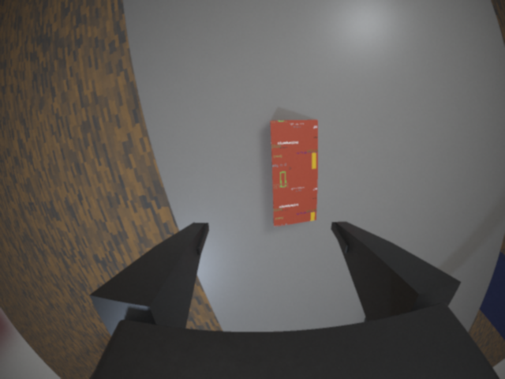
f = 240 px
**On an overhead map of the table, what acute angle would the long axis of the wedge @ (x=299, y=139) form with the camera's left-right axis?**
87°

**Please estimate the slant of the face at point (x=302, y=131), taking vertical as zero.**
75°

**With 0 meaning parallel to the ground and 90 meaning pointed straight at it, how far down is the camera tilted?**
72°

